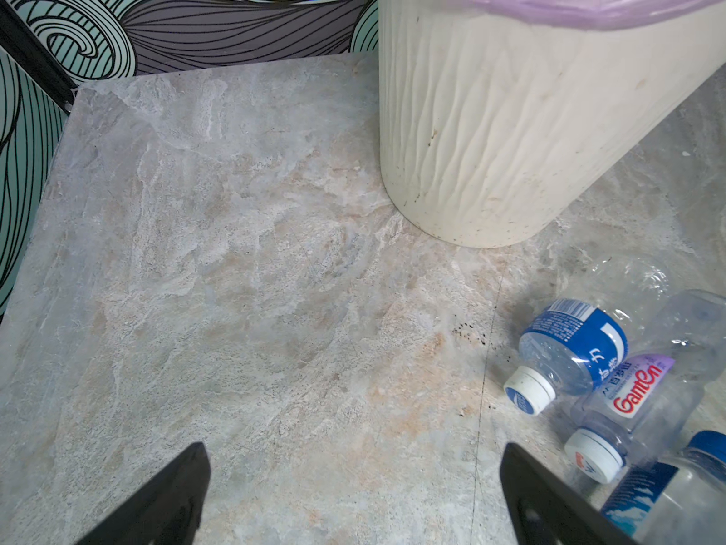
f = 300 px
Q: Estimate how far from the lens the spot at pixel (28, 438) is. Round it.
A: 26 centimetres.
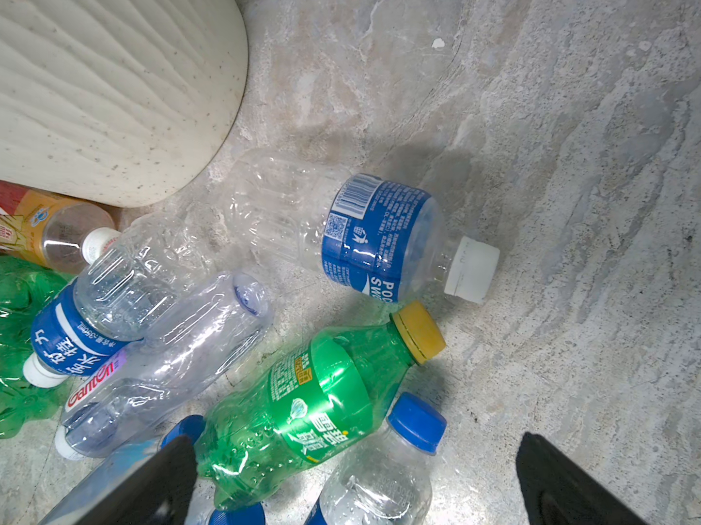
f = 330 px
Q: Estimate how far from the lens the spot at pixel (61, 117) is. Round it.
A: 19 centimetres.
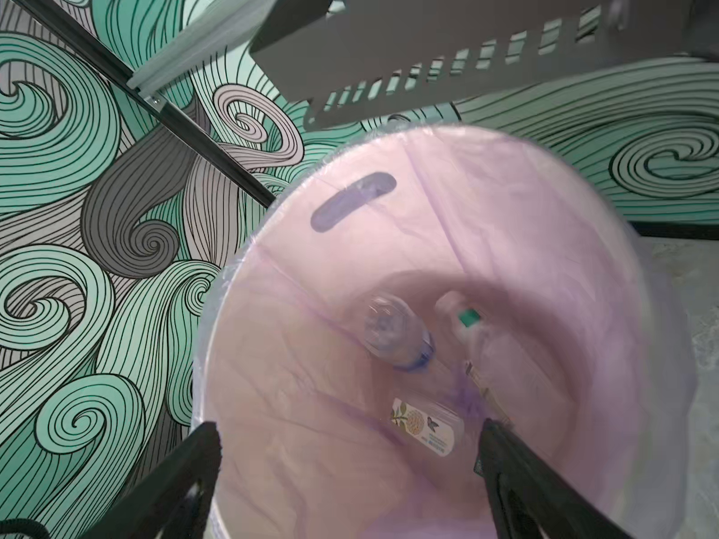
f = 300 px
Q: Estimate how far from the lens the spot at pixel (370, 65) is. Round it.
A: 16 centimetres.
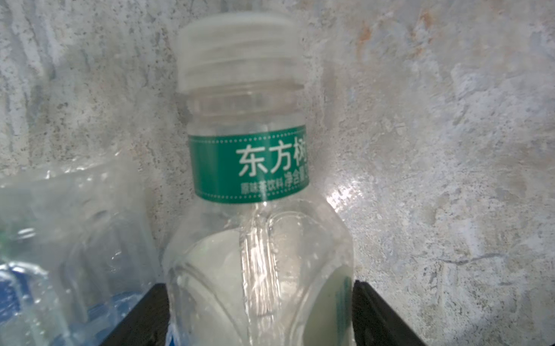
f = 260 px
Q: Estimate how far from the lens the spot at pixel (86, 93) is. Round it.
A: 11 centimetres.
